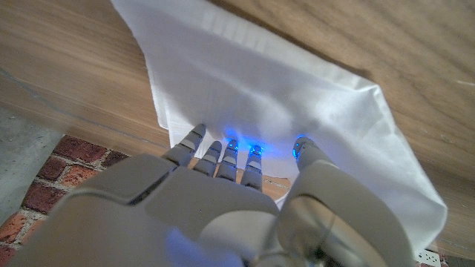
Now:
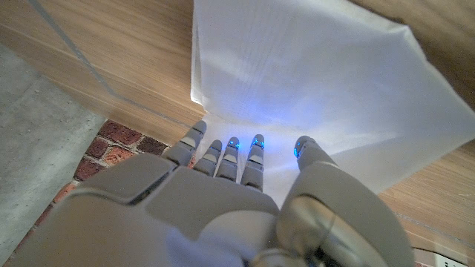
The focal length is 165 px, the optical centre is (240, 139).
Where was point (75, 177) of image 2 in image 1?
[23, 206]
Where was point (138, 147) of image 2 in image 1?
[103, 163]
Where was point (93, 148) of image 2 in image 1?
[47, 169]
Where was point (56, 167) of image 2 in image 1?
[0, 195]
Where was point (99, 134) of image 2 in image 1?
[54, 152]
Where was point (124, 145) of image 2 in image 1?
[86, 163]
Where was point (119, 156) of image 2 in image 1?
[80, 176]
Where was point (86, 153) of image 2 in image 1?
[37, 176]
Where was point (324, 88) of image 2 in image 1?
[286, 115]
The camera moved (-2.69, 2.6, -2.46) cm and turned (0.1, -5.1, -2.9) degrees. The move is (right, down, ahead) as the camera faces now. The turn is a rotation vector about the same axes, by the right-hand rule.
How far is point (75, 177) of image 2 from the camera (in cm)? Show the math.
Match in image 1: (23, 206)
Lens distortion: small, but non-square pixels can throw off triangulation
Estimated depth ≈ 49.8 cm
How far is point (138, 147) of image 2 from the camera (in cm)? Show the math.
Match in image 1: (103, 163)
Lens distortion: small
Without the rotation = (103, 163) rotated by (-0.1, 5.1, 2.9) degrees = (125, 156)
Parallax in x = 125 - 138 = -13 px
Pixels from centre = 125 - 240 = -115 px
Depth = (focal length × move right - pixels from centre × move ahead) / parallax = (165 × (-2.69) - (-115) × (-2.46)) / (-13) = (-443.85 - 282.9) / (-13) = -726.75 / (-13) = 55.9 cm
